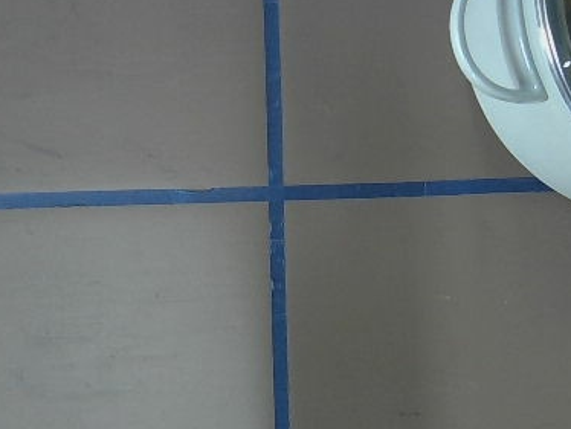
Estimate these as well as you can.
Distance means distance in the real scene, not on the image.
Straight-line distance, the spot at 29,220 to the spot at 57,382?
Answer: 10.7 cm
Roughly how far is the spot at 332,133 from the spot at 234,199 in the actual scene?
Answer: 7.6 cm
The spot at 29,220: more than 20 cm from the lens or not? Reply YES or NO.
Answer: YES
